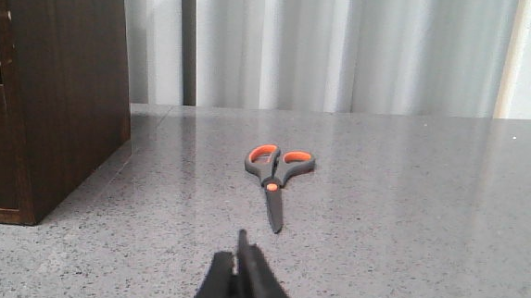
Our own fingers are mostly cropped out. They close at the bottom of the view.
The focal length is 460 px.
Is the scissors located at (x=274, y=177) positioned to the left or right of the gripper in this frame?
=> Right.
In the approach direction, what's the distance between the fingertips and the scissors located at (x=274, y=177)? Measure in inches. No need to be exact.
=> 13 inches.
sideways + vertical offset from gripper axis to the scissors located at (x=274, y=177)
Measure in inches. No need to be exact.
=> 2 inches to the right, 4 inches down.
